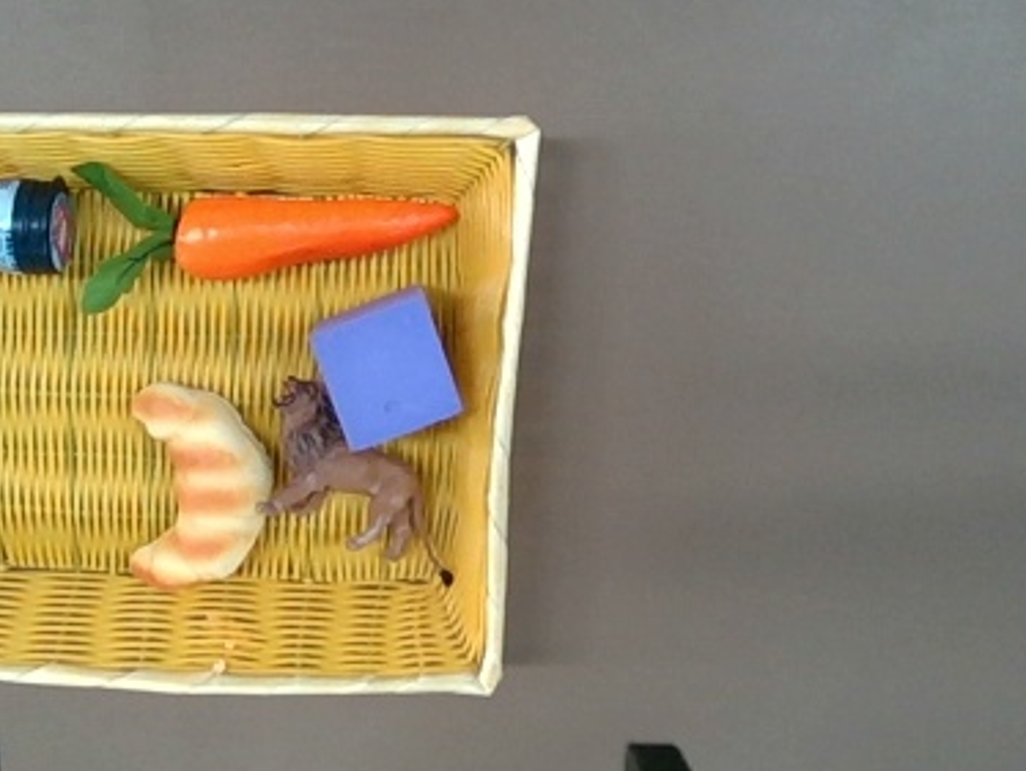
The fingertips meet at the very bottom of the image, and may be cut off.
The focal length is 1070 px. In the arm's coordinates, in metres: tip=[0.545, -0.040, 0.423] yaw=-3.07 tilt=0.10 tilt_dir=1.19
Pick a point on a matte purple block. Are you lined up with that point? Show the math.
Matte purple block: at (382, 363)
Spot straight below the gripper: (395, 353)
Error right in the picture ≈ -0.005 m
Error up in the picture ≈ -0.005 m
Picture right, in the arm's axes = (cos(yaw), sin(yaw)) = (cos(-3.07), sin(-3.07)) = (-0.997, -0.072)
Picture up, in the arm's axes = (-sin(yaw), cos(yaw)) = (0.072, -0.997)
Move = error right * picture right + error up * picture up = -0.005 * (-0.997, -0.072) + (-0.005) * (0.072, -0.997) = (0.005, 0.005) m
New position = tip + move = (0.545, -0.040) + (0.005, 0.005) = (0.550, -0.035) m
Distance to move = sqrt(0.005^2 + 0.005^2) = 0.007 m
Lined up (within 0.02 m)? 0.007 < 0.02, so yes
